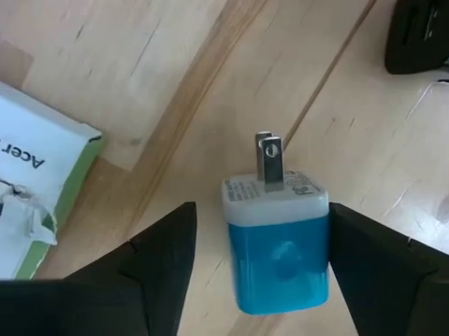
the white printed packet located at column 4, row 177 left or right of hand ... Left.
